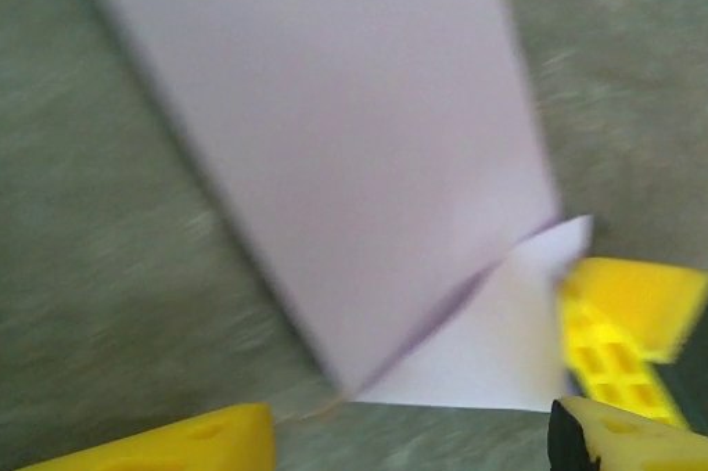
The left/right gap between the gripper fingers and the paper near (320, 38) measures 1.9 cm left.
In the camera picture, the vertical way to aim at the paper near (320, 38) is up.
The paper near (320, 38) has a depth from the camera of 11.4 cm.
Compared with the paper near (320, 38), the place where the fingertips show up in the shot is lower.
